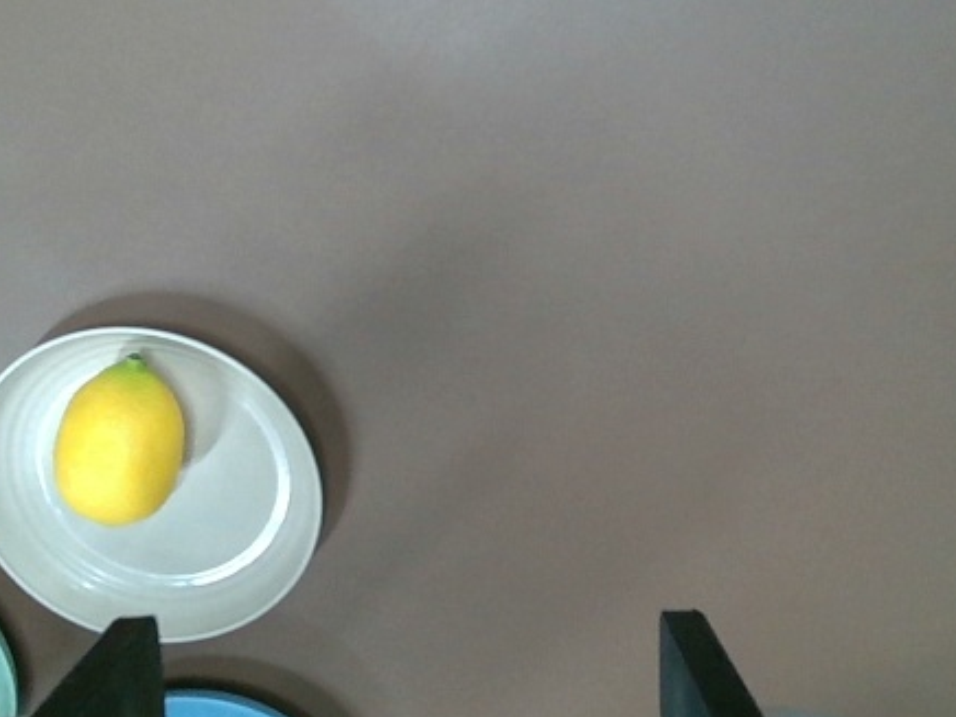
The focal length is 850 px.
Query: Can you see whether the lemon or the plate at pixel [226, 549] is farther from the camera? Reply in plain English.
Result: Between the plate at pixel [226, 549] and the lemon, the one that lies farther from the camera is the plate.
Query: For a 0.05 metres opening, is the lemon narrow enough?
Result: no
Query: What is the true 3D distance from the plate at pixel [226, 549] to the lemon at pixel [119, 450]? Reply in plain English.
Result: Between the plate at pixel [226, 549] and the lemon at pixel [119, 450], the distance is 0.104 metres.
